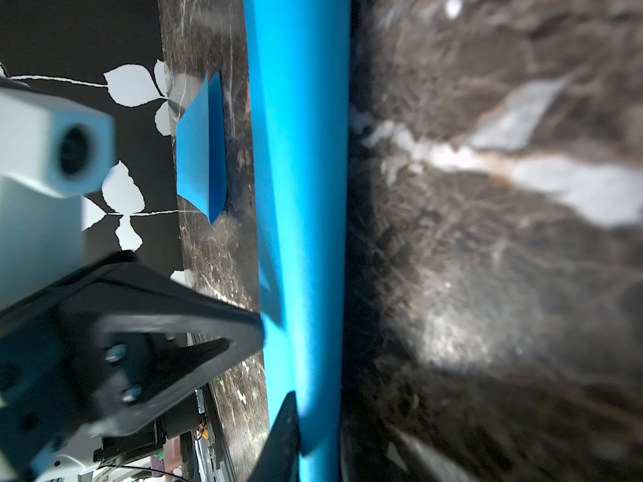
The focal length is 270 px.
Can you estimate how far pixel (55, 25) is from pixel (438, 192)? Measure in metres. 0.729 m.
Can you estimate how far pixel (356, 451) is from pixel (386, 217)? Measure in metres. 0.055 m.
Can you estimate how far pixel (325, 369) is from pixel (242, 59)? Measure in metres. 0.157 m.
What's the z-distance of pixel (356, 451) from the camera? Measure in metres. 0.065 m.
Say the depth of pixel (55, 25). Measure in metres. 0.471 m.
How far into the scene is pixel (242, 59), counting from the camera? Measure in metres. 0.153 m.
